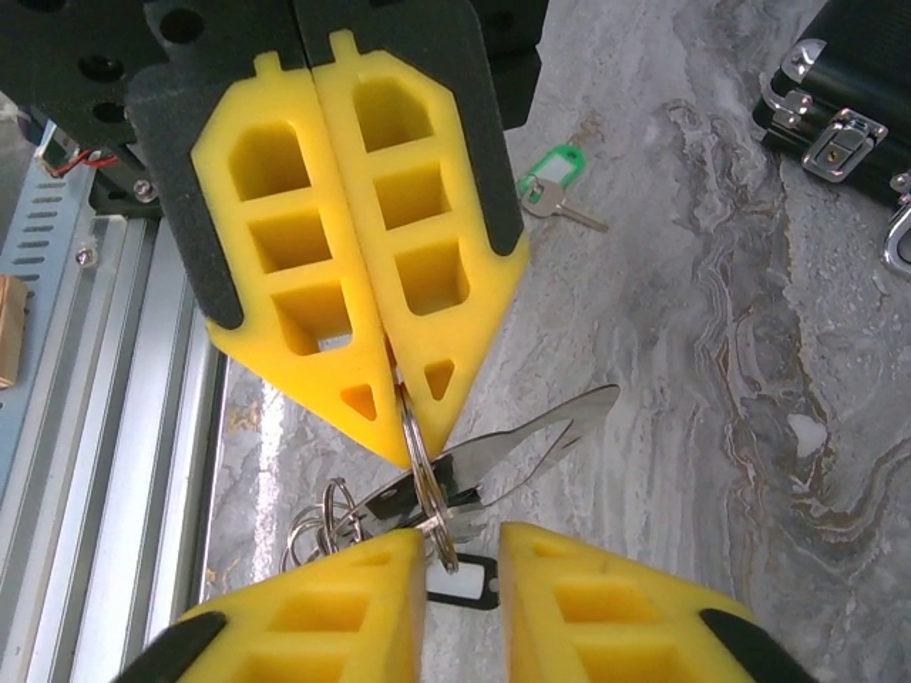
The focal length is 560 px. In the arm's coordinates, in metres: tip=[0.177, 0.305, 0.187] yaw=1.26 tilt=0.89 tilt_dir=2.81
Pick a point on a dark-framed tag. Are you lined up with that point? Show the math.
Dark-framed tag: pixel (477, 586)
Where the gripper would land if it went straight down: (453, 588)
Error right in the image: about 0.010 m
Error up in the image: about 0.001 m
Image right, in the arm's axes = (cos(yaw), sin(yaw)) = (cos(1.26), sin(1.26)) = (0.306, 0.952)
Image up, in the arm's axes = (-sin(yaw), cos(yaw)) = (-0.952, 0.306)
Move = error right * image right + error up * image up = 0.010 * (0.306, 0.952) + 0.001 * (-0.952, 0.306) = (0.002, 0.010) m
Goal = tip + move = (0.177, 0.305) + (0.002, 0.010) = (0.179, 0.315) m
Distance to move = sqrt(0.002^2 + 0.010^2) = 0.010 m
Lined up (within 0.02 m)? 0.010 < 0.02, so yes
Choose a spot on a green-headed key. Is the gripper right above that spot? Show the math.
Green-headed key: pixel (553, 174)
Where the gripper would land if it went straight down: (453, 588)
Error right in the image: about 0.062 m
Error up in the image: about 0.230 m
Image right, in the arm's axes = (cos(yaw), sin(yaw)) = (cos(1.26), sin(1.26)) = (0.306, 0.952)
Image up, in the arm's axes = (-sin(yaw), cos(yaw)) = (-0.952, 0.306)
Move = error right * image right + error up * image up = 0.062 * (0.306, 0.952) + 0.230 * (-0.952, 0.306) = (-0.200, 0.129) m
Goal = tip + move = (0.177, 0.305) + (-0.200, 0.129) = (-0.023, 0.434) m
Distance to move = sqrt((-0.200)^2 + 0.129^2) = 0.238 m
Lined up (within 0.02 m)? 0.238 >= 0.02, so no
